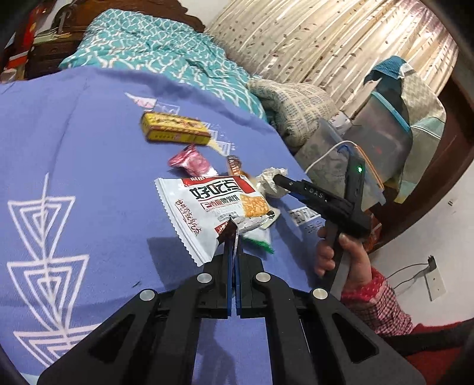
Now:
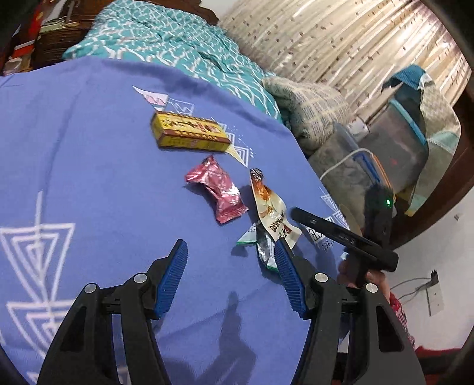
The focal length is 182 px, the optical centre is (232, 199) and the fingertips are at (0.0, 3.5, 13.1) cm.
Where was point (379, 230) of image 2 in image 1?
[351, 193]
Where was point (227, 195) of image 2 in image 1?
[207, 176]
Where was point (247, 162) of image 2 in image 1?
[228, 153]
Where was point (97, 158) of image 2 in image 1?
[94, 149]
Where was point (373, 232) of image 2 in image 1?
[347, 196]
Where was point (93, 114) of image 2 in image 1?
[91, 115]
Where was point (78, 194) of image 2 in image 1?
[78, 175]
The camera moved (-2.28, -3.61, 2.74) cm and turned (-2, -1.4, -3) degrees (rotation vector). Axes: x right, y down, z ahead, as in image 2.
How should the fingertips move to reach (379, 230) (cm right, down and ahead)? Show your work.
Match in image 1: (351, 193)
Lens distortion: too large to triangulate
Estimated depth ≈ 17.1 cm
Right of the camera ≈ 18.4 cm
Down from the camera ≈ 3.9 cm
Offset = (right, down, depth) − fingertips = (18.4, 3.9, 17.1) − (0.0, 3.5, 13.1) = (18.4, 0.4, 4.0) cm
Between the fingers? no
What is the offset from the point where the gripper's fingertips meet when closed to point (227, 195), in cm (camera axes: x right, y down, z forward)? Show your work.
Match in image 1: (207, 176)
Lens distortion: small
With the camera's turn undone = (207, 176) rotated by (2, 1.4, 3) degrees = (213, 168)
Shift in y = 168 − 195 = -27 px
Pixels from centre = 168 − 199 = -31 px
Depth = (focal length × move down − pixels from centre × move ahead) / shift = (182 × (-3.61) − (-31) × 2.74) / (-27) = (-657.02 − (-84.94)) / (-27) = -572.08 / (-27) = 21.2 cm
Right of the camera = (x − centre x) × depth / focal length = (227 − 232) × 21.2 / 182 = -0.6 cm
Down from the camera = (y − centre y) × depth / focal length = (195 − 199) × 21.2 / 182 = -0.5 cm
Offset = (right, down, depth) − fingertips = (-0.6, -0.5, 21.2) − (0.0, 3.5, 13.1) = (-0.6, -4.0, 8.1) cm
Between the fingers? no
